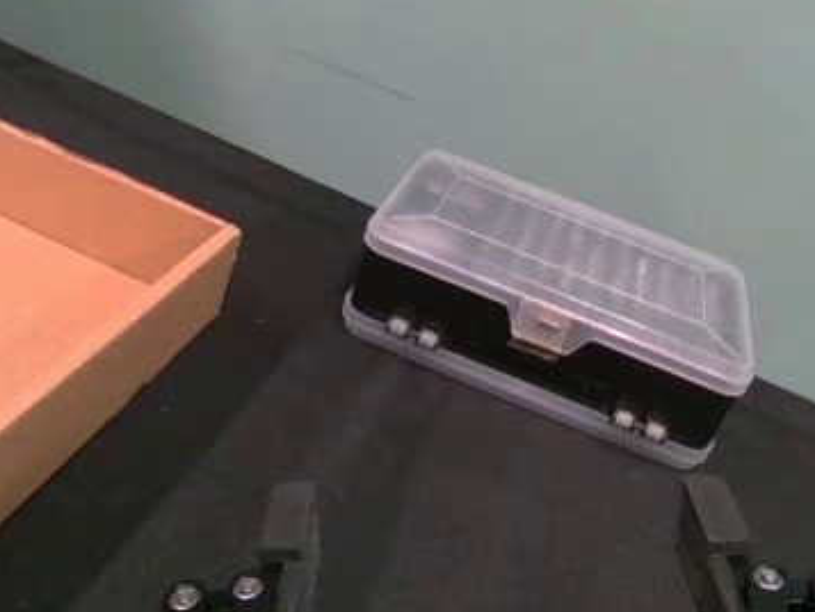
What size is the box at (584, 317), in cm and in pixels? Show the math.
Actual size ~ 15.3 cm
Edge pixels: (366, 230), (749, 384)
Size in the image = sqrt((749 - 366)**2 + (384 - 230)**2) = 413 px
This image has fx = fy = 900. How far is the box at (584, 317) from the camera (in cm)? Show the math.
Depth = focal length * actual size / size in the image = 900 * 15.3 / 413 = 33.3 cm
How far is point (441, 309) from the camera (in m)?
0.347
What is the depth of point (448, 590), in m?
0.267
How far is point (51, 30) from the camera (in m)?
0.818
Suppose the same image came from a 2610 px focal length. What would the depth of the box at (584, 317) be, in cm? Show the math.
Depth = focal length * actual size / size in the image = 2610 * 15.3 / 413 = 96.7 cm
